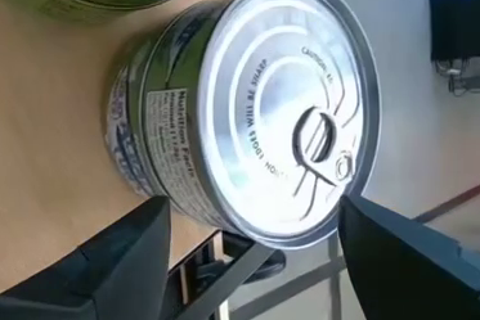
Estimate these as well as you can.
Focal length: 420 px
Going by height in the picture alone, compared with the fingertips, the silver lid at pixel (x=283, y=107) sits higher.
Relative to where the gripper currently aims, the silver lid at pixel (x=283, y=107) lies 0.008 m right and 0.021 m up.
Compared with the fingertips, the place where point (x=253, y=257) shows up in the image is lower.
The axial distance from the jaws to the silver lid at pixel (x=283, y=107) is 0.025 m.
